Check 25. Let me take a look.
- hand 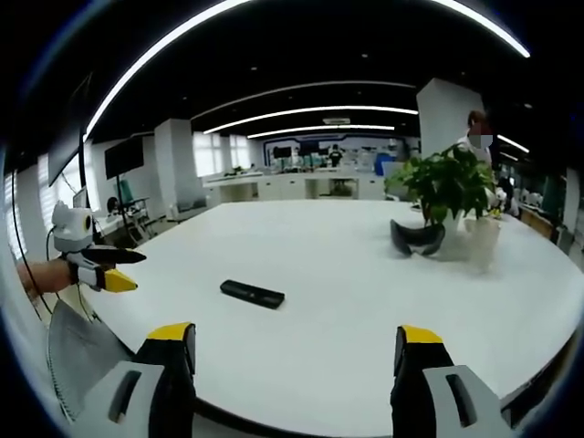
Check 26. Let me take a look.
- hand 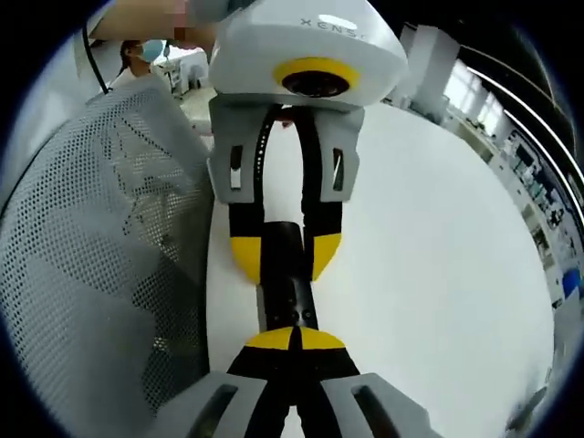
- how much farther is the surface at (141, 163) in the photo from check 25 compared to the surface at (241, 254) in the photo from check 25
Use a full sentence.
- The surface at (141, 163) in the photo from check 25 sits 892 mm further back.
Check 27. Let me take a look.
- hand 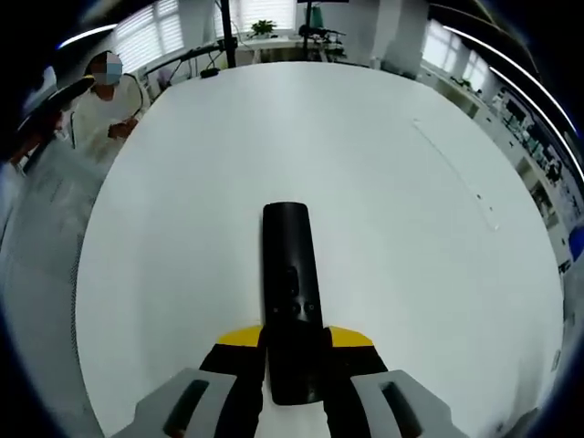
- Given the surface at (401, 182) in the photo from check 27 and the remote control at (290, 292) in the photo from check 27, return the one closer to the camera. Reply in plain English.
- The remote control at (290, 292) in the photo from check 27, by the look of it.
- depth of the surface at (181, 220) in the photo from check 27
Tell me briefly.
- Close to 183 mm.
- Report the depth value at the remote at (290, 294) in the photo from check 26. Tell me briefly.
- Roughly 146 mm.
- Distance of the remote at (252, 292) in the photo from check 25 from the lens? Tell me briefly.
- Its depth is about 380 mm.
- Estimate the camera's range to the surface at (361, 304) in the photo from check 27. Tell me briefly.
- That's 149 mm.
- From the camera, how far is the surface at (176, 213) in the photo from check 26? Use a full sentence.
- The surface at (176, 213) in the photo from check 26 sits about 174 mm away.
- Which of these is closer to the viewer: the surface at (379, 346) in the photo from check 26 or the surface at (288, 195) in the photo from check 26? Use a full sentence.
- It looks like the surface at (379, 346) in the photo from check 26 is nearer.
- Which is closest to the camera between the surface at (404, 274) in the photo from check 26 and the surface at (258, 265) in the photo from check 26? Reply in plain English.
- The surface at (258, 265) in the photo from check 26, it seems.
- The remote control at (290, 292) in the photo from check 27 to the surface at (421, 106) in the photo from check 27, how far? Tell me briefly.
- Approximately 573 mm.
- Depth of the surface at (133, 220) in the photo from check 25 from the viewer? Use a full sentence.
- The surface at (133, 220) in the photo from check 25 sits about 1701 mm away.
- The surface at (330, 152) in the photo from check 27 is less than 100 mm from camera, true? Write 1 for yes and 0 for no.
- 0
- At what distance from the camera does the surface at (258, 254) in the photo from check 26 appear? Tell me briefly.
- About 143 mm.
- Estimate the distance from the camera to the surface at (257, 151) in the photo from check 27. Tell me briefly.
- 230 mm, roughly.
